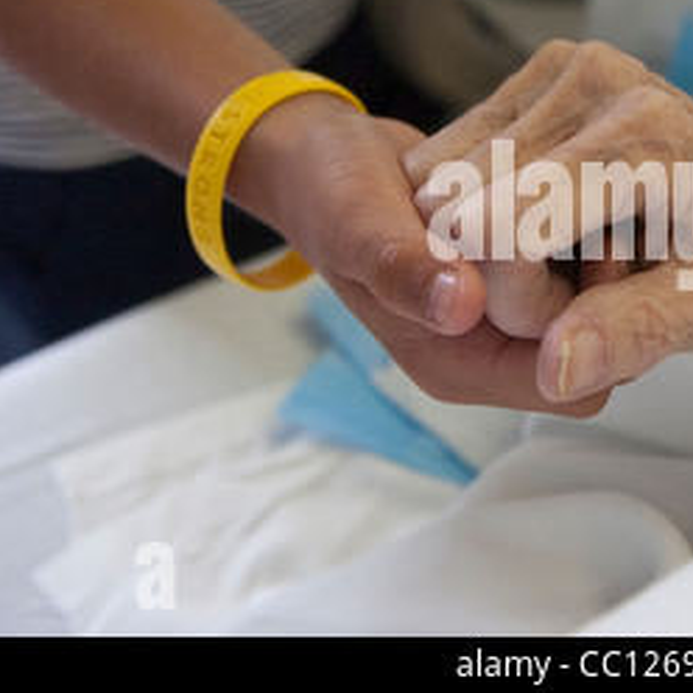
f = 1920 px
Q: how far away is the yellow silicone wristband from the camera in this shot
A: Around 51.7cm.
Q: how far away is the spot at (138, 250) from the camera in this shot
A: Around 69.0cm.
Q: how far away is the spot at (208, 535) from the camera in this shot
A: Around 59.3cm.
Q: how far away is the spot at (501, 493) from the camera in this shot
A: Around 56.0cm.
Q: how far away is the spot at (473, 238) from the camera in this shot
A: Around 45.4cm.
